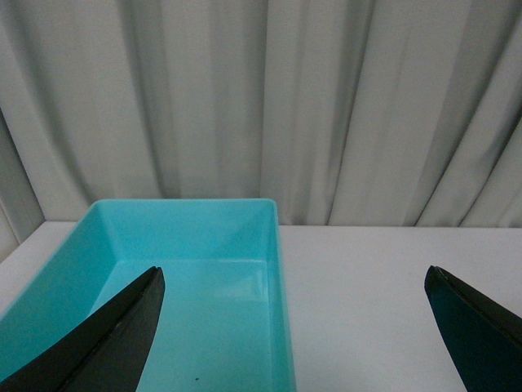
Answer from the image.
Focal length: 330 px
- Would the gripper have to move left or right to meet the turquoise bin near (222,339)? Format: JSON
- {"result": "left"}
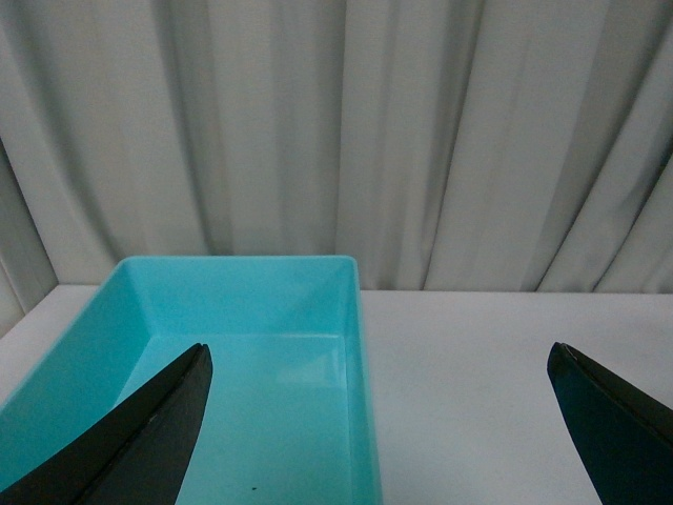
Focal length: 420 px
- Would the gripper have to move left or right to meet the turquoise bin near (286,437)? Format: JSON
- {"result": "left"}
